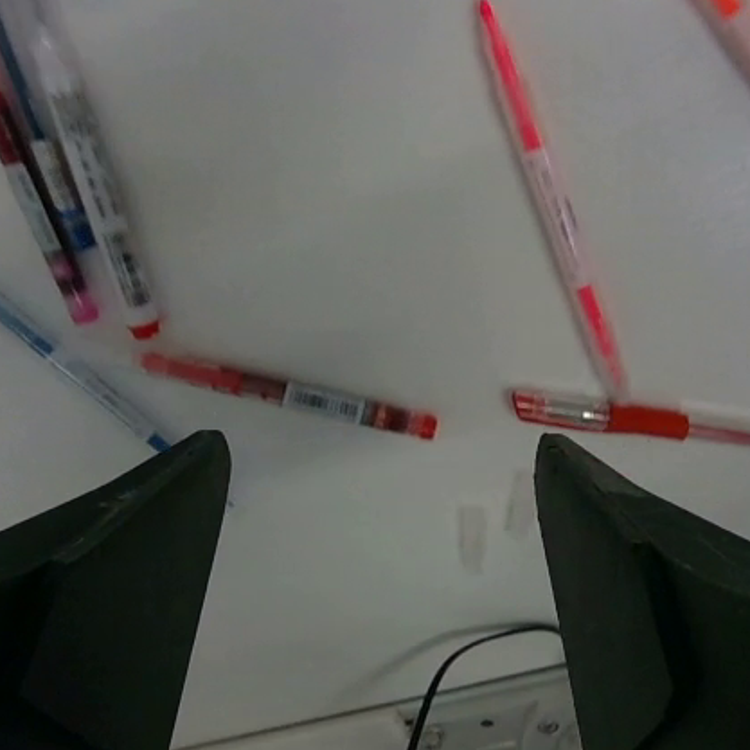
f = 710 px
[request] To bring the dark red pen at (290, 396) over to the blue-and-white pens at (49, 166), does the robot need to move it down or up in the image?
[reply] up
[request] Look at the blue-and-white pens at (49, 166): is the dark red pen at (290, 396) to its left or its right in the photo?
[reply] right
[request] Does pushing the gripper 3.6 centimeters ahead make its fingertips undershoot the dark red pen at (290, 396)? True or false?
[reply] true
